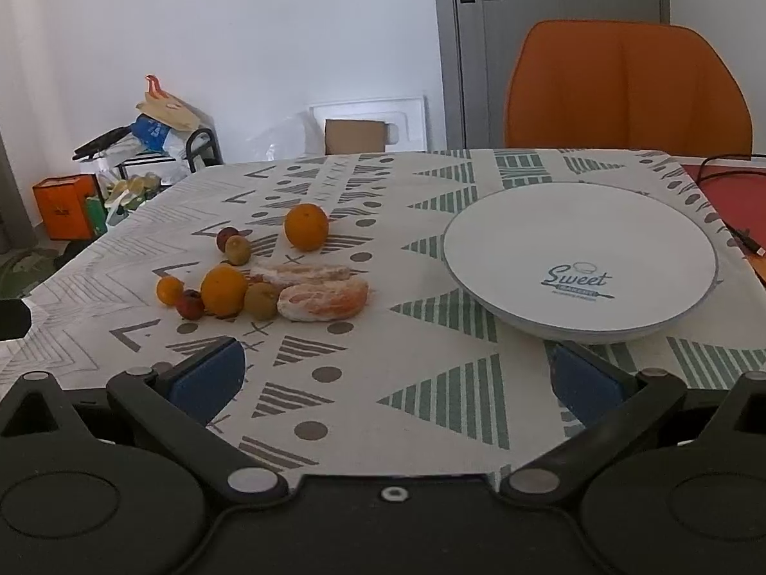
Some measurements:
From this vantage point, how far off is the orange chair, in centimetres? Digits only.
79.6
From this vantage point, how far off is the large orange, in centimetres? Digits only.
42.9
how wide is the large orange, more than 3 centimetres? Reply YES or NO.
YES
